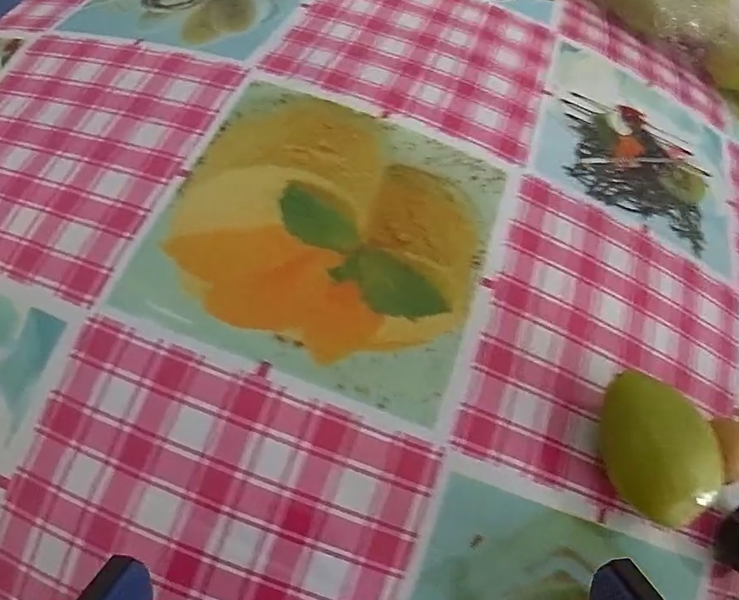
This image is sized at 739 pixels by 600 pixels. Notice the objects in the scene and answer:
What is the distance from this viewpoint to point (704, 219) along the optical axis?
0.764 ft

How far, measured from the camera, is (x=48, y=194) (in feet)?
0.577

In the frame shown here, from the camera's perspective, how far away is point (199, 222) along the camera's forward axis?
0.589 ft

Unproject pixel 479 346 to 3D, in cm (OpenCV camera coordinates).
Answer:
(3.7, 1.5, 17.7)

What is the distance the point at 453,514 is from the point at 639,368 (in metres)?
0.096

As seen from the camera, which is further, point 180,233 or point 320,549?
point 180,233

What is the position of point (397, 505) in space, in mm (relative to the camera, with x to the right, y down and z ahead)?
(8, 60, 149)

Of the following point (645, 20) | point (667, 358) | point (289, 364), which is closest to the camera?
point (289, 364)

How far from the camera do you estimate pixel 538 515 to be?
0.507 ft

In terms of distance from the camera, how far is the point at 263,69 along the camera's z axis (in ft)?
0.714

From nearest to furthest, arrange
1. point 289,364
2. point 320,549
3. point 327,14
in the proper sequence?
point 320,549
point 289,364
point 327,14

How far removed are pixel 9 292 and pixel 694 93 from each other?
1.246 feet

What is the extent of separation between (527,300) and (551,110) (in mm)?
112

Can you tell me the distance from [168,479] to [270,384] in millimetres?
42

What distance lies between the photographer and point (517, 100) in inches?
9.32

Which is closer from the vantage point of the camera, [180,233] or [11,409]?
[11,409]

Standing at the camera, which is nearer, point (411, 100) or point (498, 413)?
point (498, 413)

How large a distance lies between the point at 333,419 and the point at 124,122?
0.489 ft

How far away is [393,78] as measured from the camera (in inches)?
8.98

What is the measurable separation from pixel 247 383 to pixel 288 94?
12.6cm

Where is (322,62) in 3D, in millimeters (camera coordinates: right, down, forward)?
(-21, -109, 226)

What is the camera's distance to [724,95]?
297 mm

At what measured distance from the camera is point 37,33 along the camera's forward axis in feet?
0.711
